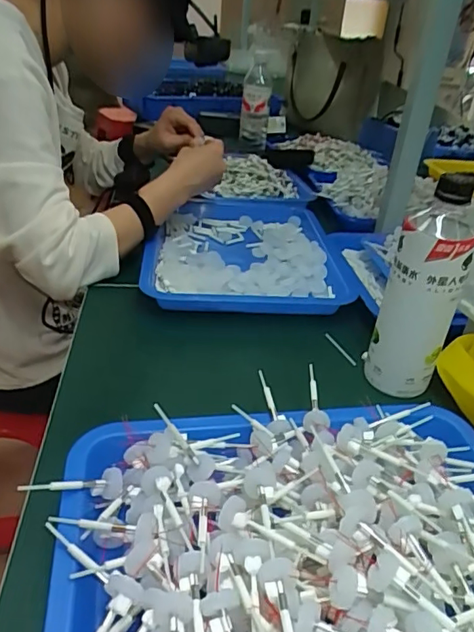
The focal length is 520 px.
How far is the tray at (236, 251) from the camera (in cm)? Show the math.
Endpoints: (139, 287), (358, 294)
Actual size: about 30.8 cm
Size in pixels = sqrt((358 - 139)^2 + (294 - 287)^2) = 219 px
Depth = focal length * actual size / size in pixels = 520 * 30.8 / 219 = 73.1 cm
